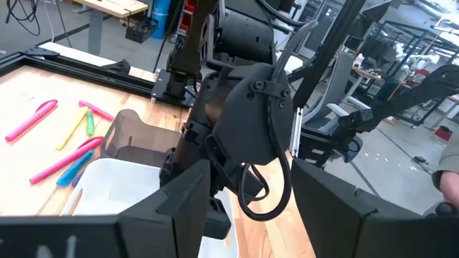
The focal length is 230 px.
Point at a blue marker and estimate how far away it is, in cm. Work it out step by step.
Position in the image: (69, 175)
Opposite edges: (59, 185), (93, 151)
Span in pixels = √((93 − 59)² + (185 − 151)²) = 48 px
Real span ≈ 8.1 cm
Depth = focal length × real span ÷ span in pixels = 230 × 8.1 ÷ 48 = 38.8 cm
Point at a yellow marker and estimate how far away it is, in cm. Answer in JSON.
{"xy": [82, 110], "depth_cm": 49.8}
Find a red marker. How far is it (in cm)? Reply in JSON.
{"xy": [46, 107], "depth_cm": 46.3}
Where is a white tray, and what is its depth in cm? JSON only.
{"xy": [117, 183], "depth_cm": 33.6}
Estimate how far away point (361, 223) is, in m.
0.058
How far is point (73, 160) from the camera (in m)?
0.391
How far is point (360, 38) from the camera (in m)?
4.693
